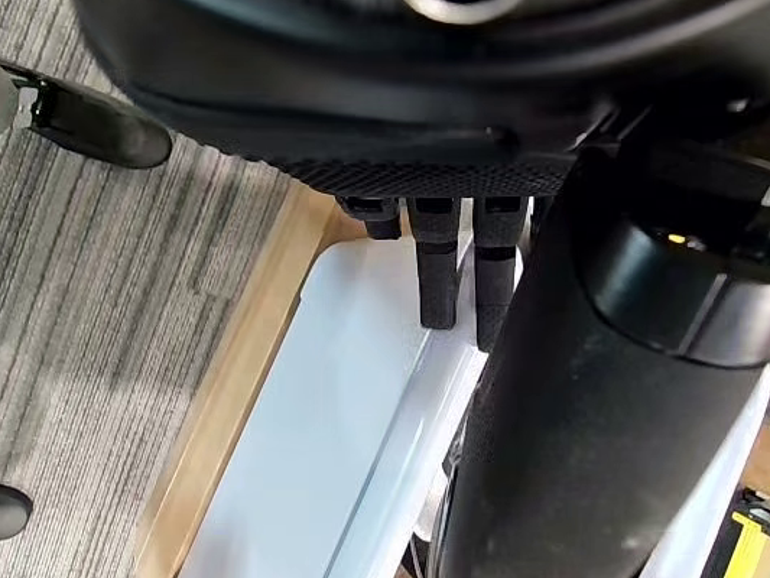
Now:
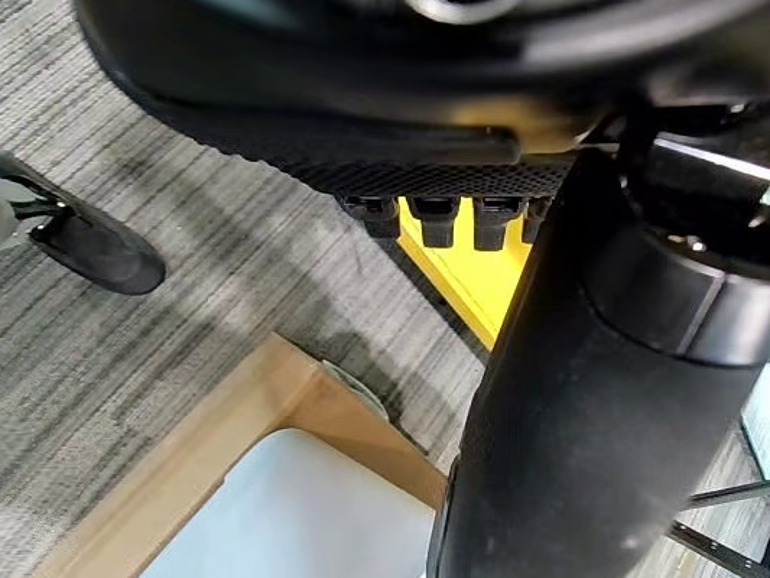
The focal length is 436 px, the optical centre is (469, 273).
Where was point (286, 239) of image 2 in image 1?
hidden
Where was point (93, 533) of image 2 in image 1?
[217, 379]
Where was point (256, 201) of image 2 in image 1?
hidden
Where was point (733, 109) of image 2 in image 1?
on the gripper
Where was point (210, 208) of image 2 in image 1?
hidden
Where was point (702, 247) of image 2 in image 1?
on the gripper
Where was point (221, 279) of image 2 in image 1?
hidden
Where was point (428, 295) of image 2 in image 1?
hidden
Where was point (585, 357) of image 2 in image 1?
on the gripper
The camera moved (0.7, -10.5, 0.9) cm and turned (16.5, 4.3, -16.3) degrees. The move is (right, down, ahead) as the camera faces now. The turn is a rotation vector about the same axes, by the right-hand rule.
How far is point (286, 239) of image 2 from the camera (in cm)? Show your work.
Match in image 1: hidden, so can't triangulate
Depth by eye ≈ 58.2 cm
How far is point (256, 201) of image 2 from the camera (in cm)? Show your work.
Match in image 1: hidden, so can't triangulate
Depth by eye ≈ 55.7 cm
